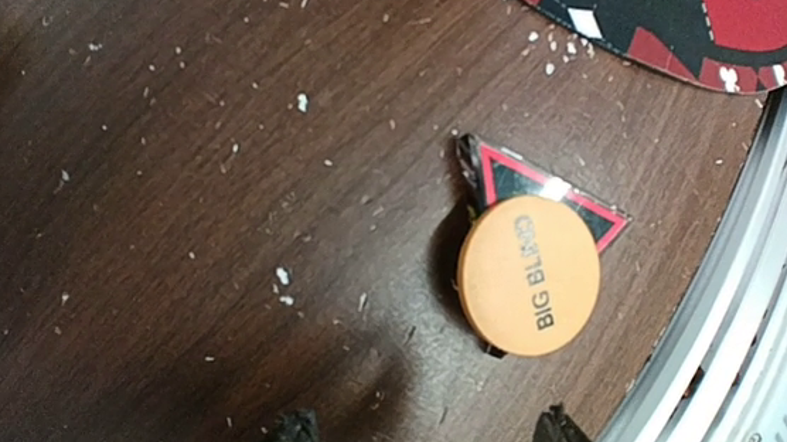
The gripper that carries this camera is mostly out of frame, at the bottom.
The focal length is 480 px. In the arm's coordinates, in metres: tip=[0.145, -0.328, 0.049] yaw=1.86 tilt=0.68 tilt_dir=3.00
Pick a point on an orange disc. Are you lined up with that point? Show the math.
Orange disc: at (528, 265)
Where the gripper would land if lowered vertically: (382, 391)
Offset right in the image ≈ 0.041 m
Offset up in the image ≈ 0.038 m
Image right, in the arm's axes = (cos(yaw), sin(yaw)) = (cos(1.86), sin(1.86)) = (-0.285, 0.958)
Image up, in the arm's axes = (-sin(yaw), cos(yaw)) = (-0.958, -0.285)
Move = offset right · image right + offset up · image up = 0.041 · (-0.285, 0.958) + 0.038 · (-0.958, -0.285) = (-0.048, 0.028) m
Goal = tip + move = (0.145, -0.328) + (-0.048, 0.028) = (0.097, -0.300) m
Length of the move = √((-0.048)² + 0.028²) = 0.056 m
Lined up (within 0.02 m)? 0.056 ≥ 0.02, so no
